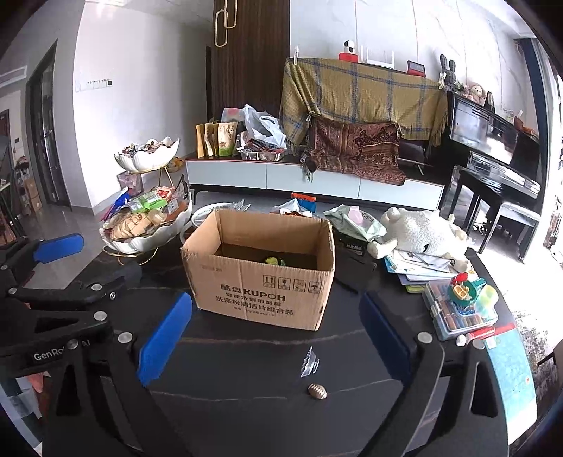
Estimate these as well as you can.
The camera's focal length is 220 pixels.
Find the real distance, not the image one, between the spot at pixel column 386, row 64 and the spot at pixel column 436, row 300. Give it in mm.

I'd say 1593 mm.

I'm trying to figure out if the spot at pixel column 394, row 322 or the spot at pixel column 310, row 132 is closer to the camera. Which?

the spot at pixel column 394, row 322

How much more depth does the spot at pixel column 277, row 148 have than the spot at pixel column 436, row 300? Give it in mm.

About 1131 mm.

